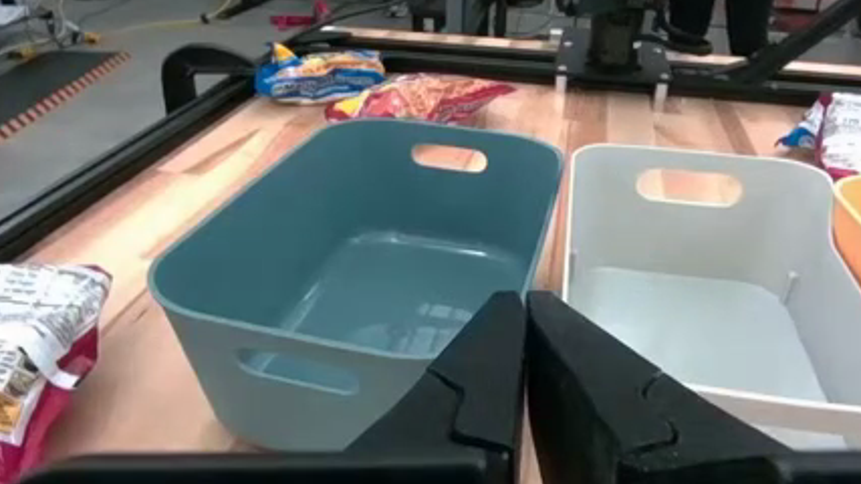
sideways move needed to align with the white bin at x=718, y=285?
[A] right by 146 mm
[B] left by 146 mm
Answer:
A
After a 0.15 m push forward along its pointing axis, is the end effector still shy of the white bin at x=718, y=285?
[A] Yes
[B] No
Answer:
A
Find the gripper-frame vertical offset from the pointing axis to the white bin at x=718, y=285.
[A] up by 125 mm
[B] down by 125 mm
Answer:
B
